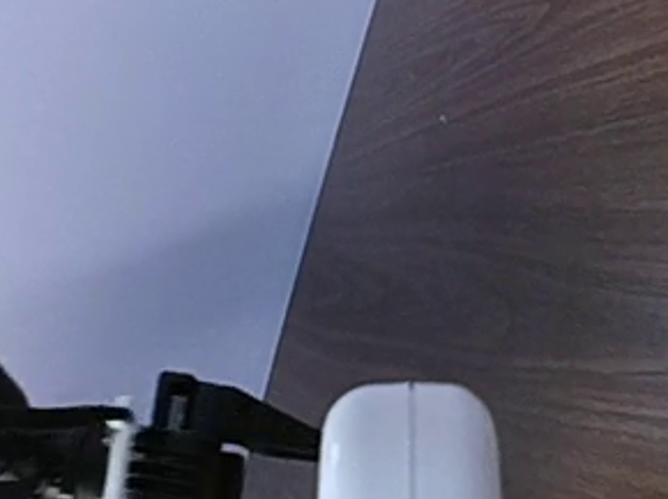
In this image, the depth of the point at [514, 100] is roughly 47 centimetres.
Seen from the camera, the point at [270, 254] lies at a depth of 87 centimetres.
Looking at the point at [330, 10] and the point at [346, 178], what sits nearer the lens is the point at [346, 178].
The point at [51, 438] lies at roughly 32 centimetres from the camera.
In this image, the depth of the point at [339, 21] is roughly 89 centimetres.
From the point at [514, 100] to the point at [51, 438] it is 33 centimetres.
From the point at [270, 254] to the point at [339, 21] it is 28 centimetres.
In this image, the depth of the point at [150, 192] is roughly 83 centimetres.
